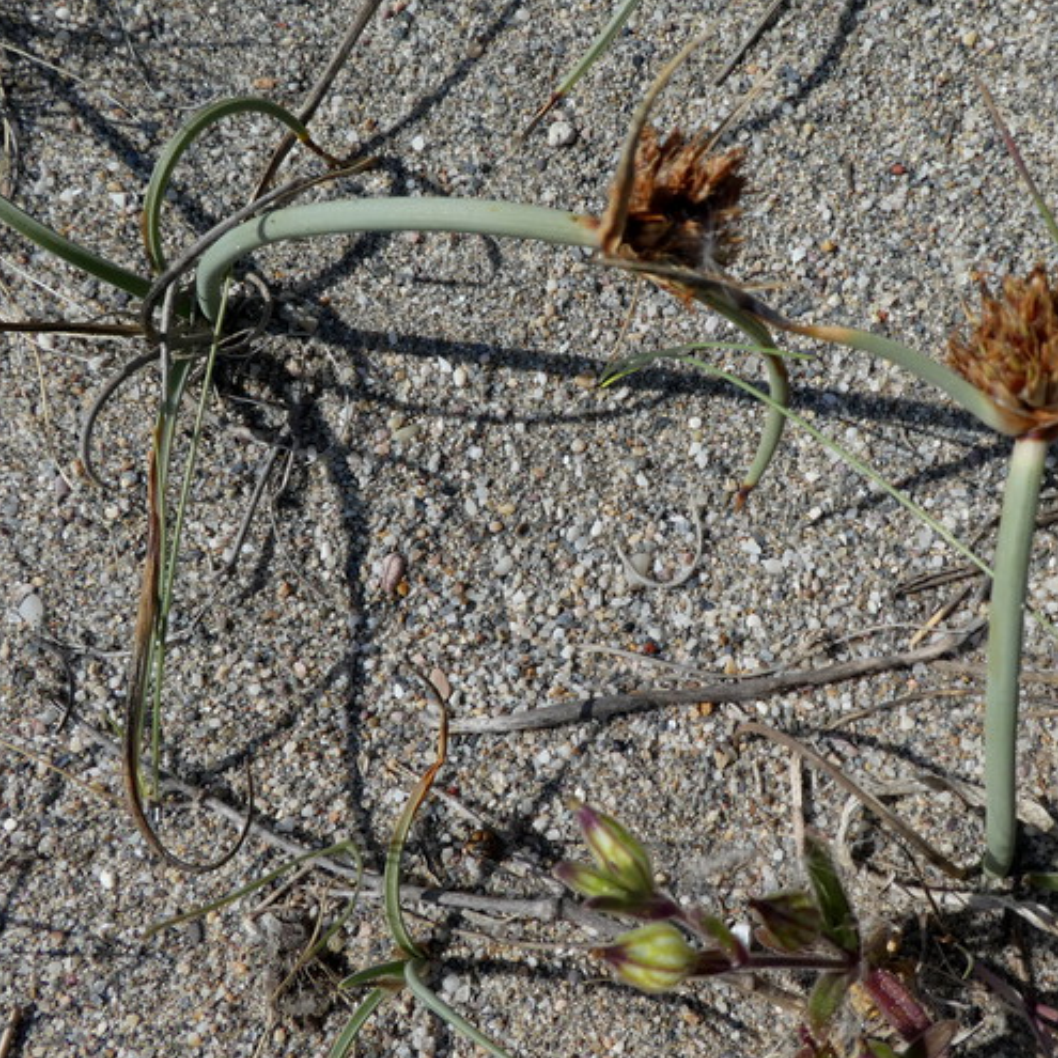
* **range the thick green stem at (1009, 648) to the dried flower head at (1033, 351):** 0.033 meters.
* **z offset the spot at (670, 492) from the dried flower head at (1033, 351):** 0.065 meters.
* **camera depth of the thick green stem at (1009, 648):** 0.153 meters.
* **nearest to cam (the spot at (1007, 394)|the spot at (302, 454)):** The spot at (1007, 394).
* **distance the spot at (1007, 394) to the spot at (670, 492):** 0.075 meters.
* **Distance (the spot at (302, 454), the spot at (834, 561)):** 0.083 meters.
* **the spot at (834, 561) depth value:** 0.205 meters.
